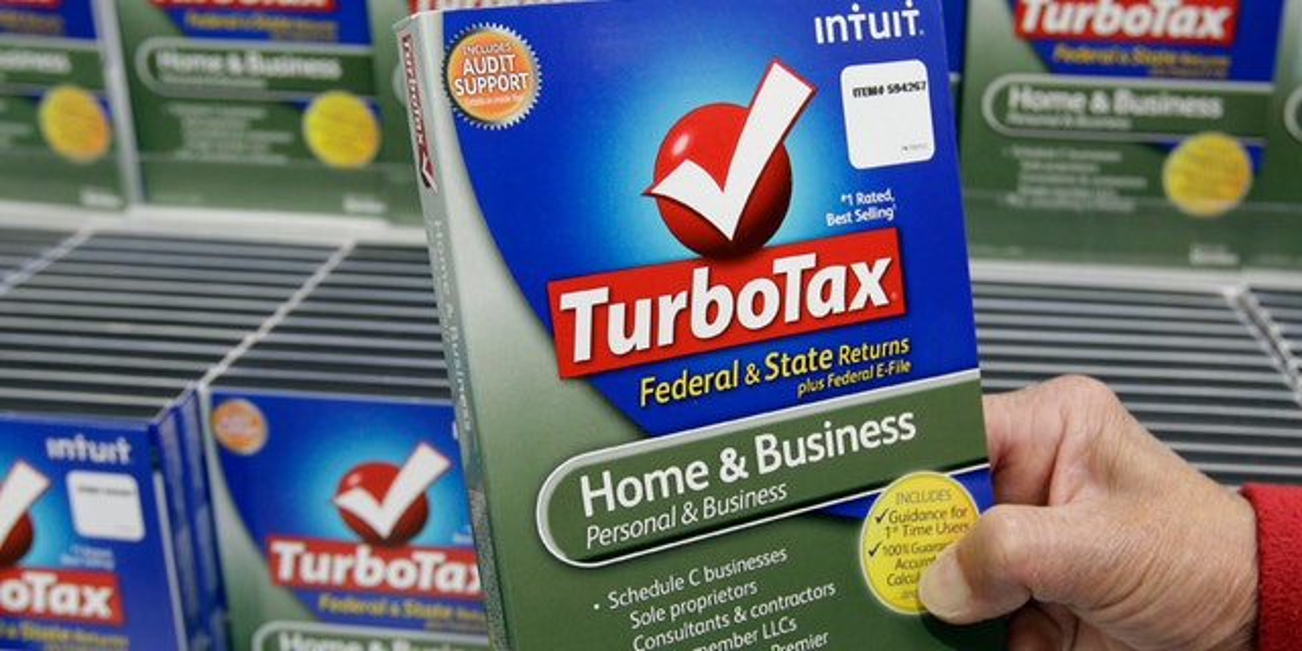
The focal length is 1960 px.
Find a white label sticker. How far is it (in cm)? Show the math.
Position in the image: (888, 112)
Opposite edges: (881, 64), (894, 163)
Span in pixels = sqrt((894 - 881)^2 + (163 - 64)^2) = 100 px
Physical span: about 2.5 cm
Distance = focal length * physical span / span in pixels = 1960 * 2.5 / 100 = 49.0 cm
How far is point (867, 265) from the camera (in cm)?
49.1
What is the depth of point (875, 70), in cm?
48.6
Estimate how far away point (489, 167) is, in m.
0.453
